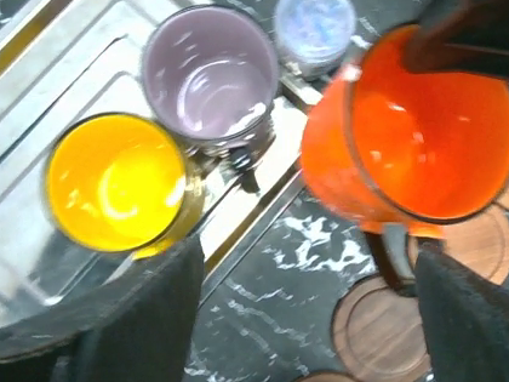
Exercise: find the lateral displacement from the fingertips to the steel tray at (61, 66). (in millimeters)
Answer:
Left: 202 millimeters
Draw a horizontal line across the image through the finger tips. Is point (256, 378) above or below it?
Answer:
Below
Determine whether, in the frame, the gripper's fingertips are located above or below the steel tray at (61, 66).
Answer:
Below
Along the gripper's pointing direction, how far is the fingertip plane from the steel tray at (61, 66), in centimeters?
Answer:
23.7 centimeters
